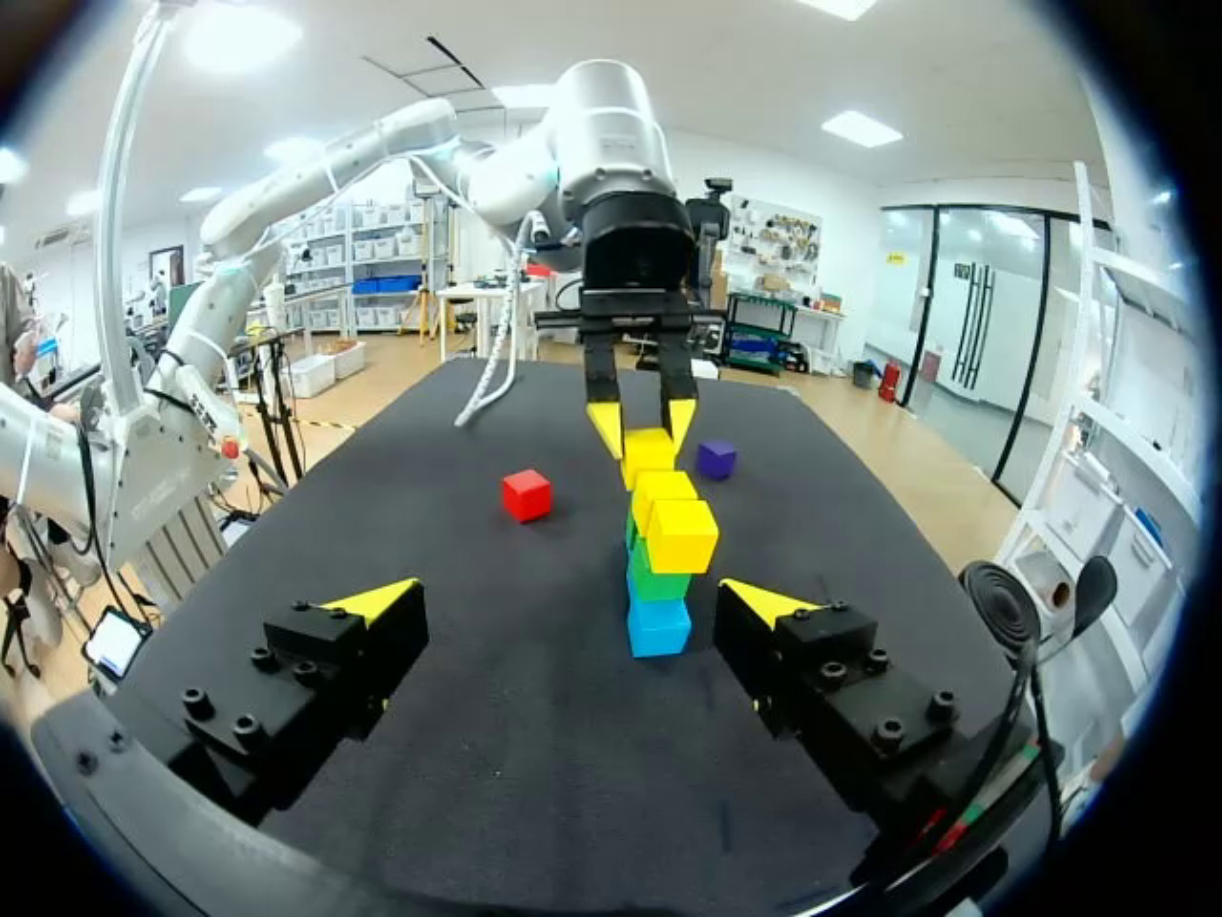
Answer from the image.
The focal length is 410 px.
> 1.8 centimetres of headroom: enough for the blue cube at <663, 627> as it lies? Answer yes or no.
no
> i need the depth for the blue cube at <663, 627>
20.8 centimetres
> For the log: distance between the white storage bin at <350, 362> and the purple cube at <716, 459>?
334.1 centimetres
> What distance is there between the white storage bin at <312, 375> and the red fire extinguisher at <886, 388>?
549.0 centimetres
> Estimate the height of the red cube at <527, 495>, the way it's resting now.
2.9 centimetres
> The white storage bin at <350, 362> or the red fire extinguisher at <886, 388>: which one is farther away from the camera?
the red fire extinguisher
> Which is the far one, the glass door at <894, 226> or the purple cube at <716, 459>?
the glass door
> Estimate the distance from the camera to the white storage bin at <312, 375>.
246.4 centimetres
